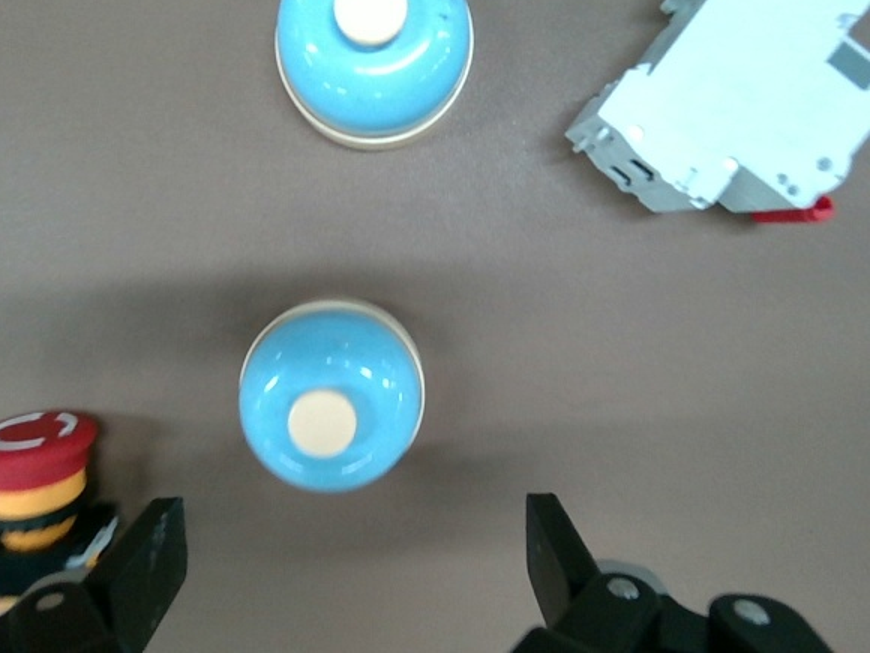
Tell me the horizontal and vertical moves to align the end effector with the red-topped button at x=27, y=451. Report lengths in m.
Left: 0.104 meters and up: 0.009 meters

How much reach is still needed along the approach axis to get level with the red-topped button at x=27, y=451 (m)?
~0.019 meters

